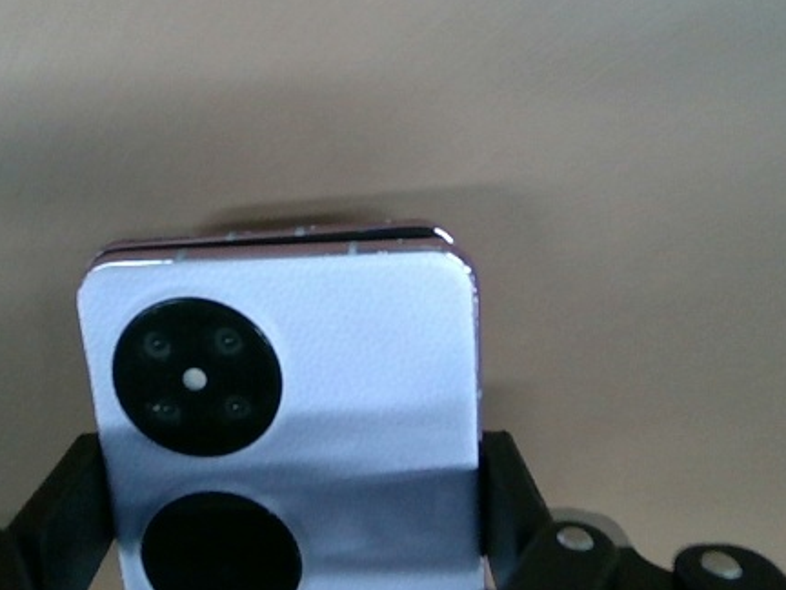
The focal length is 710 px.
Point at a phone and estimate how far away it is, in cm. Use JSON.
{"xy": [284, 374], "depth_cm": 12.6}
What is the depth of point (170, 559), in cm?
13.5
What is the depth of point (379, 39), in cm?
15.9
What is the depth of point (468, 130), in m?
0.163
